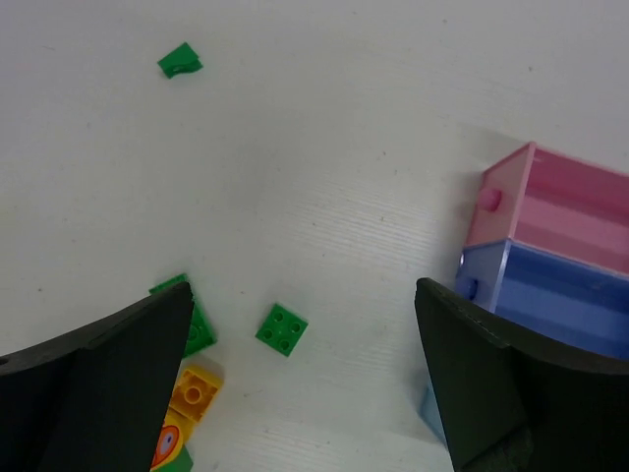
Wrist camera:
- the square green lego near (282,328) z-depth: 0.315 meters
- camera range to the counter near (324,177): 0.343 meters
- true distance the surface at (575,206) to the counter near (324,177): 0.226 meters
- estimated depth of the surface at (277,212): 0.338 meters
